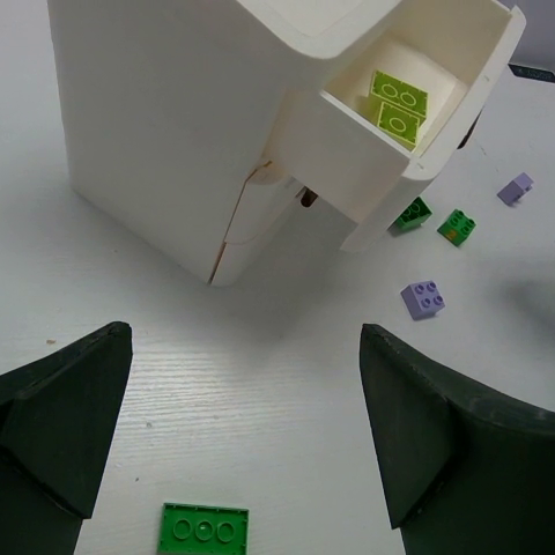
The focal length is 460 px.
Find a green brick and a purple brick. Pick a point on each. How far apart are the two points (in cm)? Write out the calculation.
Green brick: pixel (192, 528), depth ≈ 32.7 cm
Purple brick: pixel (423, 301), depth ≈ 46.6 cm
Difference in the image plane ≈ 27.0 cm
Depth difference = 46.6 - 32.7 = 13.9 cm
Straight-line distance = sqrt(difference in the image plane^2 + depth difference^2) = sqrt(27.0^2 + 13.9^2) = 30.4 cm
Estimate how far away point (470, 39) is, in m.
0.397
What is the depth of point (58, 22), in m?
0.291
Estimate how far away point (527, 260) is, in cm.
57.2
